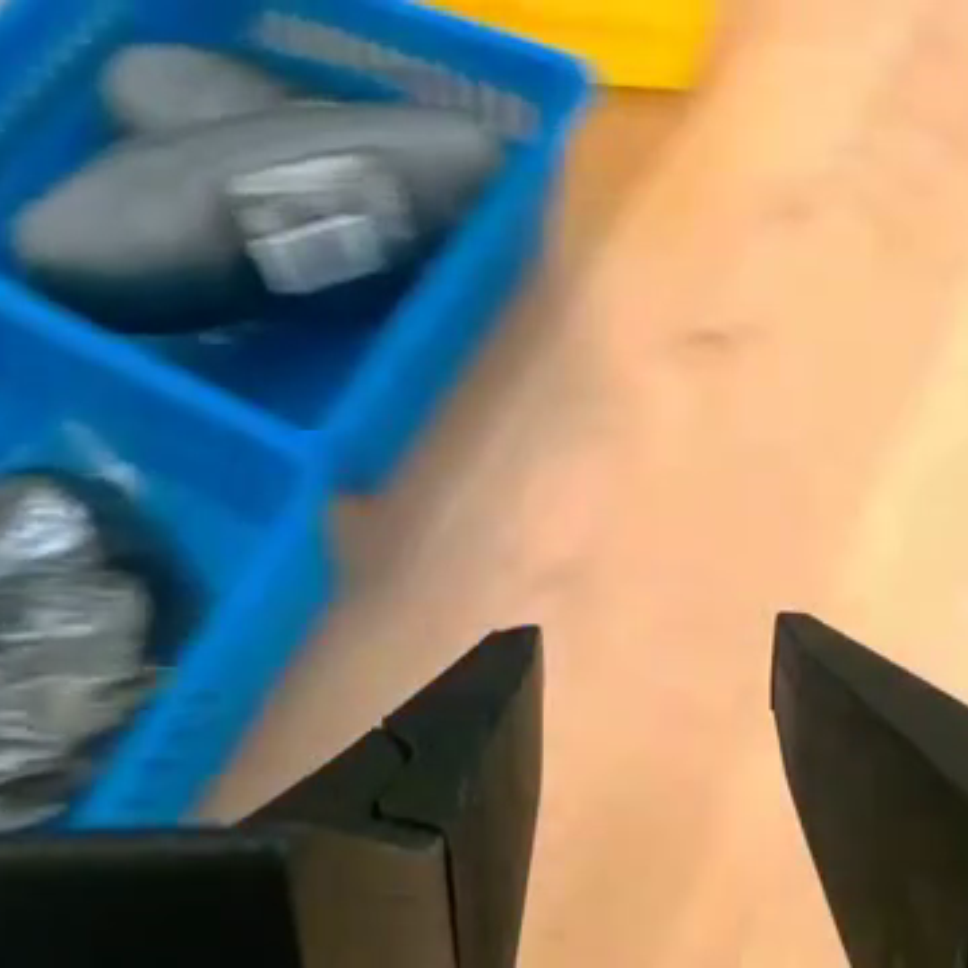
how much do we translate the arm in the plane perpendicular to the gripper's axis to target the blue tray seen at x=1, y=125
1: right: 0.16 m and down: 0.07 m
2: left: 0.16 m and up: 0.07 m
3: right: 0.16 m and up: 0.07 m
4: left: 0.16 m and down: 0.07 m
2: left: 0.16 m and up: 0.07 m

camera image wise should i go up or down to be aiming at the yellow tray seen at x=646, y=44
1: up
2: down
1: up

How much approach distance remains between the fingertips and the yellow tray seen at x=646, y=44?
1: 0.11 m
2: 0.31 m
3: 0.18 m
3: 0.18 m

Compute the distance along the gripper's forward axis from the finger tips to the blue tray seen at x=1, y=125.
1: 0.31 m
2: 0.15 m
2: 0.15 m

